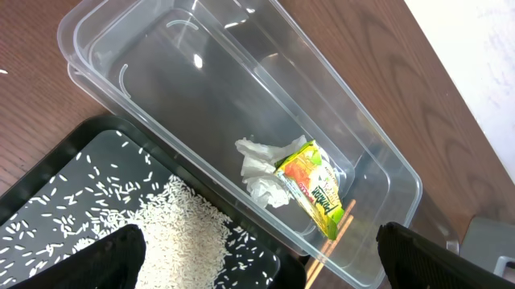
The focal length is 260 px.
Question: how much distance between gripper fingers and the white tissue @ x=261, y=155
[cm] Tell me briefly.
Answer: It measures 18.3 cm.

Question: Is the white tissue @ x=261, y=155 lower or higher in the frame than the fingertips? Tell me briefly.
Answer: In the frame, the white tissue @ x=261, y=155 appears higher than the fingertips.

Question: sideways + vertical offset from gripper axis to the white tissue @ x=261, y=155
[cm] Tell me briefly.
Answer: Move the gripper 0.3 cm right and 6.0 cm down.

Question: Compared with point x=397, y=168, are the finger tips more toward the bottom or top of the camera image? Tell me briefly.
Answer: The finger tips are nearer the bottom of the camera image than point x=397, y=168.

